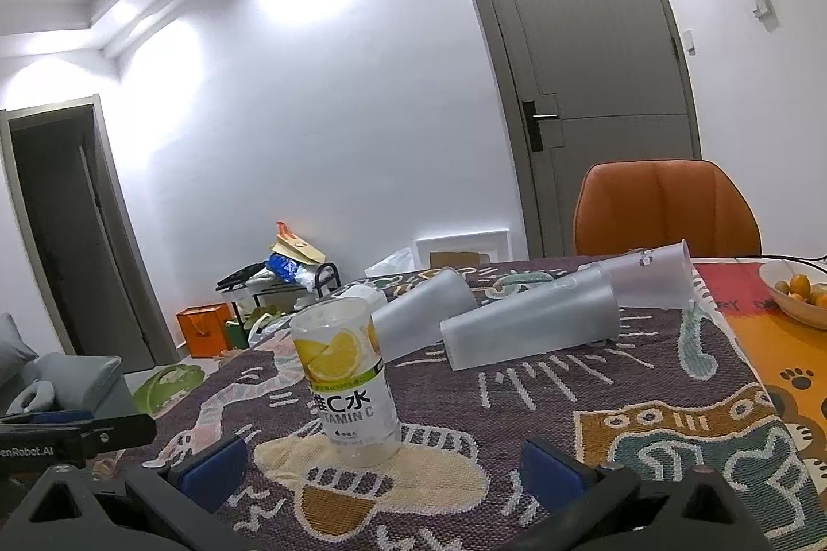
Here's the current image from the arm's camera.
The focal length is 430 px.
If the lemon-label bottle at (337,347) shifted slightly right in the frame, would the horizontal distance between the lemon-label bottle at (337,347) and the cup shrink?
yes
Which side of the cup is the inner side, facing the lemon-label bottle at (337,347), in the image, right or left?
left
